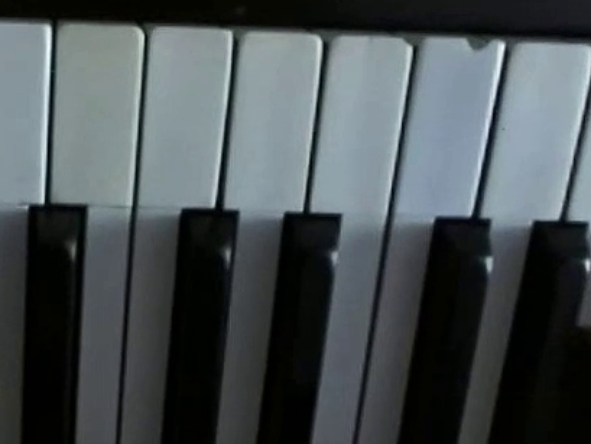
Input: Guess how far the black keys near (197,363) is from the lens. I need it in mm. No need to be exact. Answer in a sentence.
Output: In this image, the depth of the black keys near (197,363) is roughly 295 mm.
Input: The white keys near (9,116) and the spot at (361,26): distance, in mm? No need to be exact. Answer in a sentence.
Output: Between the white keys near (9,116) and the spot at (361,26), the distance is 99 mm.
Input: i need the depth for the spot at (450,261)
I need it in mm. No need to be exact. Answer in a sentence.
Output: By my estimate, the spot at (450,261) is 300 mm from the camera.
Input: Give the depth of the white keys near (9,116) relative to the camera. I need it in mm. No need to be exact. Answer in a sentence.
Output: The image puts the white keys near (9,116) at a depth of 264 mm.
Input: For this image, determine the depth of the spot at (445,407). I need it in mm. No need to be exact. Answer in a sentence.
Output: The distance from the camera to the spot at (445,407) comes out to 313 mm.
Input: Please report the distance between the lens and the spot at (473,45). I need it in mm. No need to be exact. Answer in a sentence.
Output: The distance from the camera to the spot at (473,45) comes out to 288 mm.
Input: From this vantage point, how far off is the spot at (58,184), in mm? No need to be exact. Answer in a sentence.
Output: Measured from the camera, the spot at (58,184) is 273 mm away.
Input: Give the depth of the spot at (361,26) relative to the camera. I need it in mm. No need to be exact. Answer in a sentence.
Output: The image puts the spot at (361,26) at a depth of 297 mm.
